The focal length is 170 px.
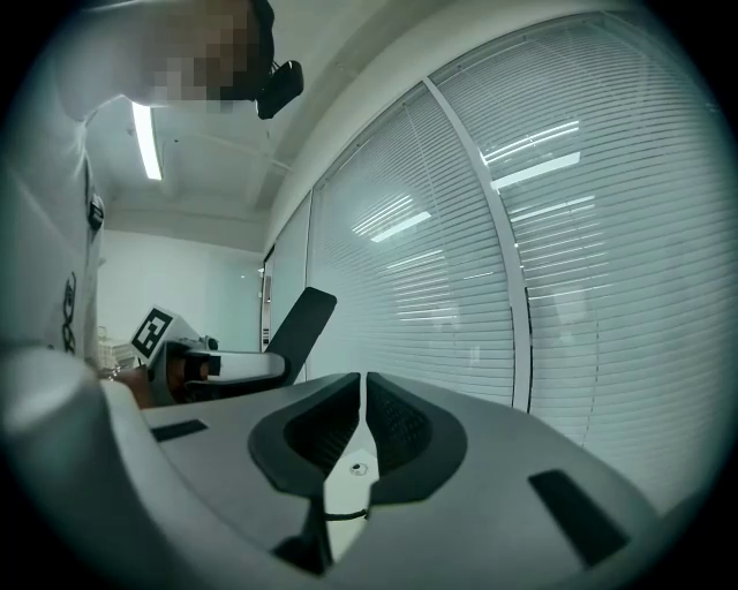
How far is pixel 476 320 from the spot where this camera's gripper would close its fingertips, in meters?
0.386

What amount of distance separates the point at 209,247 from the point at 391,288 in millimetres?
2985

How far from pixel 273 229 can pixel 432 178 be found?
7.269 feet

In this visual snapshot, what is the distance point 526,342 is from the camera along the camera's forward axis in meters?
0.266

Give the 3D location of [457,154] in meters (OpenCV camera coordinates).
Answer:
(0.271, -0.428, 0.426)

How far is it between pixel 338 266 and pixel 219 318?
2.395m

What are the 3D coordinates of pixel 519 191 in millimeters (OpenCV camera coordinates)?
(348, -234, 297)

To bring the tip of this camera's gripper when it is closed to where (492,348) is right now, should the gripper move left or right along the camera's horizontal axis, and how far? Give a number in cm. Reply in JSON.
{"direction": "right", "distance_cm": 29.4}

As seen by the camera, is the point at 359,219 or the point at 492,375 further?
the point at 359,219

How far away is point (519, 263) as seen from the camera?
0.953 feet

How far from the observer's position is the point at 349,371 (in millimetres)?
700

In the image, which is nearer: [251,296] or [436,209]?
[436,209]

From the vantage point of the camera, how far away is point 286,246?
60.23 inches

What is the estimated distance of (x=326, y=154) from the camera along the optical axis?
1093 mm

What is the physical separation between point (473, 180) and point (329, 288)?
2.458 feet

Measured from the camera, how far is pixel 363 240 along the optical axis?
0.720 meters

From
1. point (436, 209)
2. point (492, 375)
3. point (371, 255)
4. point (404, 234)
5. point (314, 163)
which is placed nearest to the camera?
point (492, 375)

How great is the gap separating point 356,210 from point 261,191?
8.386ft

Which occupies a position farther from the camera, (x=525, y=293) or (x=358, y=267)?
(x=358, y=267)

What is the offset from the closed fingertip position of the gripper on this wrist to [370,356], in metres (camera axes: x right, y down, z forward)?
(0.010, 0.188, 0.521)

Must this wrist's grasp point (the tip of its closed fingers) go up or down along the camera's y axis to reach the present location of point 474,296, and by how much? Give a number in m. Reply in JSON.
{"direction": "up", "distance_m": 0.041}

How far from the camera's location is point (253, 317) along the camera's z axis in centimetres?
234.7

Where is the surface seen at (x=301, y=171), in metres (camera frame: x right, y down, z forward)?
(-0.711, -1.260, 1.532)

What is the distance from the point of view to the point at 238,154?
167.8 centimetres

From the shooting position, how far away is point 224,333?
2051mm

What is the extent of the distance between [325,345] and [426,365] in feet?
1.805

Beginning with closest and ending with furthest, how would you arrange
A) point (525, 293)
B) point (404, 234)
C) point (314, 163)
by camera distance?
point (525, 293) < point (404, 234) < point (314, 163)
